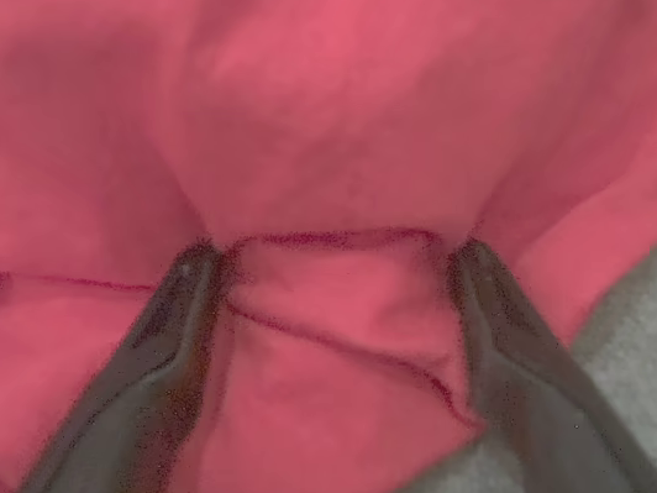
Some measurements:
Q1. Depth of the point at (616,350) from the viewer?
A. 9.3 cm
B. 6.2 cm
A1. A. 9.3 cm

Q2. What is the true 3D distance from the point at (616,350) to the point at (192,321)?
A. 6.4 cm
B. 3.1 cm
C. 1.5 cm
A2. A. 6.4 cm

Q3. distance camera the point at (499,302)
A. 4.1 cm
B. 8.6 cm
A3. B. 8.6 cm

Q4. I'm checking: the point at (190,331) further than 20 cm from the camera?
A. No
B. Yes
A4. A. No

